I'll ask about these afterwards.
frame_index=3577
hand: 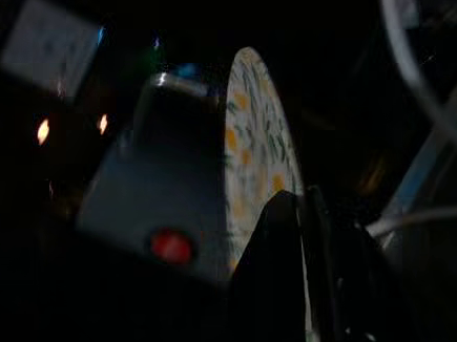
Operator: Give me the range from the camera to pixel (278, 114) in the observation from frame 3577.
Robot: 14.1 cm
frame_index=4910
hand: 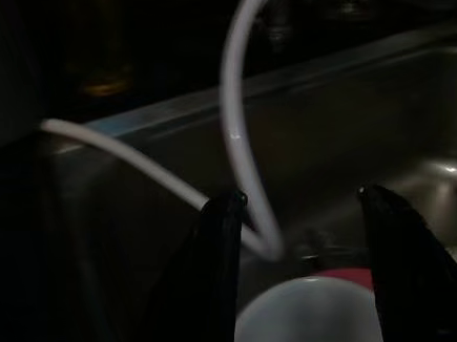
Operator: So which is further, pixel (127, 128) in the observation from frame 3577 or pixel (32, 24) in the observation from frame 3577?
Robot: pixel (32, 24) in the observation from frame 3577
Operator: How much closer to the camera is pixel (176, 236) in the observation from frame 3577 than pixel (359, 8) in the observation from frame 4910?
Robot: 10.1 cm
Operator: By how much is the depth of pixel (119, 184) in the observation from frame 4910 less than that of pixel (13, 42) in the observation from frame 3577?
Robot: 10.9 cm
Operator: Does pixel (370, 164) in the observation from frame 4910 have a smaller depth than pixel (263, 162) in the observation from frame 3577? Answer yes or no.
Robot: no
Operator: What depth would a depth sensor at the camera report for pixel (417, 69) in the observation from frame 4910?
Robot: 47.2 cm
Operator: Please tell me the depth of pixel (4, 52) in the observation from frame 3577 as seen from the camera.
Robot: 46.6 cm
